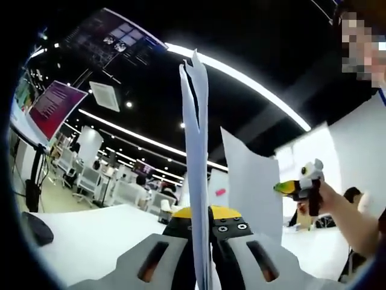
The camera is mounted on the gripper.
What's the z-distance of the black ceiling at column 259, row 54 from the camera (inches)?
55.6 in

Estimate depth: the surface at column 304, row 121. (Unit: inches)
69.0 in

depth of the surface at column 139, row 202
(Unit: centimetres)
190.3 cm

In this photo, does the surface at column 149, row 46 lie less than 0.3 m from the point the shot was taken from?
No

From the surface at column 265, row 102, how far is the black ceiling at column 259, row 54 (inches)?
38.6 in

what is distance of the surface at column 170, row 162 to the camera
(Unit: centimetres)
496.9 cm

